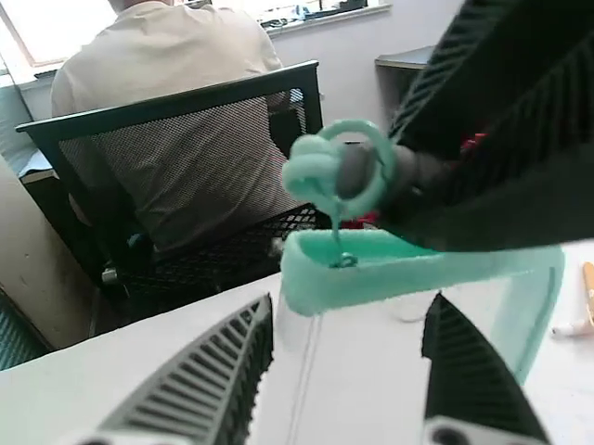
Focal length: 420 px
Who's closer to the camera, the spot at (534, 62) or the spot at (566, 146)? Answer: spot at (566, 146)
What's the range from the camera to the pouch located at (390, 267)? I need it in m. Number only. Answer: 0.125
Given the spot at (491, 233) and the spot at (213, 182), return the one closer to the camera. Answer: spot at (491, 233)
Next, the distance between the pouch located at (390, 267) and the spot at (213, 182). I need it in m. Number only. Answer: 0.640
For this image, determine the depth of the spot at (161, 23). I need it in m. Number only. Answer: 0.726
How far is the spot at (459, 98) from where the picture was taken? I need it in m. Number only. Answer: 0.117
